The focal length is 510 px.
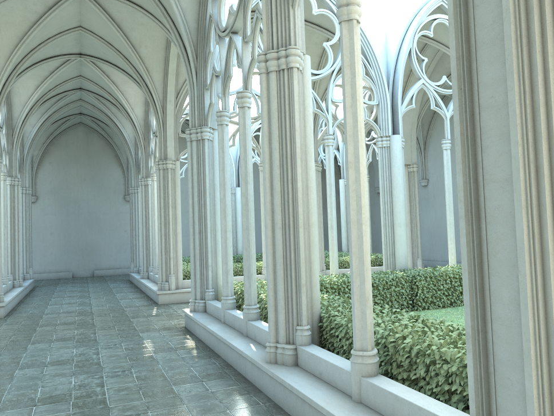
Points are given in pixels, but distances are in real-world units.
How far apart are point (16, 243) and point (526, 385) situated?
18.0m

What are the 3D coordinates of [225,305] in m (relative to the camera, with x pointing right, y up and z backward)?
(-0.89, -1.68, -8.82)

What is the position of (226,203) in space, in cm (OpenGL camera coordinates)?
(-88, 8, -892)

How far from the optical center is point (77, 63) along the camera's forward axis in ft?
56.3

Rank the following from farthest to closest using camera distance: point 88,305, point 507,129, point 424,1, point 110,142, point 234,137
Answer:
point 110,142, point 234,137, point 88,305, point 424,1, point 507,129

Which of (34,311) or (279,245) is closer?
(279,245)

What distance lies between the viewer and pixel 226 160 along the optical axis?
897cm

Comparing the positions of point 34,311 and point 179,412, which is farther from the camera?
point 34,311

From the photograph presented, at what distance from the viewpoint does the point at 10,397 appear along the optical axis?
6.28 metres

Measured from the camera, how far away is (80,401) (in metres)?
6.01

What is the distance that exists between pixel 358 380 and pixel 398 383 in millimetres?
387

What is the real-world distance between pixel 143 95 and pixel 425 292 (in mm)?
12332

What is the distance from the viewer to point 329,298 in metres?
7.45

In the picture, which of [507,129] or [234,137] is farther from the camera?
[234,137]

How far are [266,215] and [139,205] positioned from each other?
17043 mm

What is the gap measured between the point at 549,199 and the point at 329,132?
925 cm

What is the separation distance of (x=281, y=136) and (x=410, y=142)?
12590mm

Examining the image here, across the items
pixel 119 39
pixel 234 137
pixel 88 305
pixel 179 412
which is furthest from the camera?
pixel 234 137

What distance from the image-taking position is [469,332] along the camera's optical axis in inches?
113

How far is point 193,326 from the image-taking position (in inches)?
388

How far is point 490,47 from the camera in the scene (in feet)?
9.12

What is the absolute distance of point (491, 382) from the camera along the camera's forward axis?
2.82 metres

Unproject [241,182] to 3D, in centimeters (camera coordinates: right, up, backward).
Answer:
(-54, 39, -777)
